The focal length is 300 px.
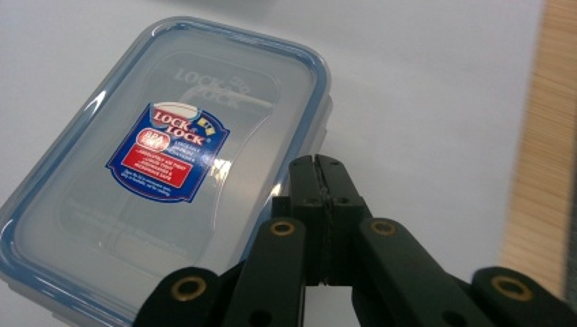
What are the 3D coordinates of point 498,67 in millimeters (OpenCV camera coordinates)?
(131, -59, 182)

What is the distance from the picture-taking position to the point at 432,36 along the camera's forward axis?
0.638ft

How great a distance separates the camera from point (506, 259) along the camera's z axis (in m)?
0.146

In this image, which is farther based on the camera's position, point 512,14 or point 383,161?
point 512,14

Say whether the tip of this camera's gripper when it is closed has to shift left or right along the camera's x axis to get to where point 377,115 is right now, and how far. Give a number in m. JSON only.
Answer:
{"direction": "right", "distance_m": 0.043}

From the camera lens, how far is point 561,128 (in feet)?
0.601

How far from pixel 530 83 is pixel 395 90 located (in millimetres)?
82

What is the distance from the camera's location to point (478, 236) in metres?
0.142

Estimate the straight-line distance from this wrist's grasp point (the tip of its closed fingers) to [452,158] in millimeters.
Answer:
93

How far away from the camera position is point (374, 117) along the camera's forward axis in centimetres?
17.2

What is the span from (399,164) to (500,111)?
0.070 metres

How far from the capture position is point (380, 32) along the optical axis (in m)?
0.198

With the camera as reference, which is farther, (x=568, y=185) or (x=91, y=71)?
(x=91, y=71)

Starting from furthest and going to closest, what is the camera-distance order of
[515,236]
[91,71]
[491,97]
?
[91,71] → [491,97] → [515,236]

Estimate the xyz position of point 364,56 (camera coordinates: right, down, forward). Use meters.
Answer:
(0.049, -0.069, 0.190)

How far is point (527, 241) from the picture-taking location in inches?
5.98

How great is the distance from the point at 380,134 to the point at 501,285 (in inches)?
4.69

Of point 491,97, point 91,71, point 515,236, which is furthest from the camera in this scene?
point 91,71

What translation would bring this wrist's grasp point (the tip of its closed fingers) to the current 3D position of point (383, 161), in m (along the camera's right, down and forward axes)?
(0.043, -0.007, 0.048)

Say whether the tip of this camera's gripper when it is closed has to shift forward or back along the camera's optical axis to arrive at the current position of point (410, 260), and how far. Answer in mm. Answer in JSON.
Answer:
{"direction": "back", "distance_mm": 53}

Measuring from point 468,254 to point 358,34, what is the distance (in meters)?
0.147

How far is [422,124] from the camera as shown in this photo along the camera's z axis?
0.552 ft

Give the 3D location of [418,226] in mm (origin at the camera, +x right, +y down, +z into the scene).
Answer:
(64, 31, 146)

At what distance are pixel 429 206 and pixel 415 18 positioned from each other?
13.3 centimetres

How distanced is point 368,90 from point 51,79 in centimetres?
20.8

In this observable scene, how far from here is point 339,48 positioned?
0.194m

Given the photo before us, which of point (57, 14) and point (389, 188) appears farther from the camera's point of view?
point (57, 14)
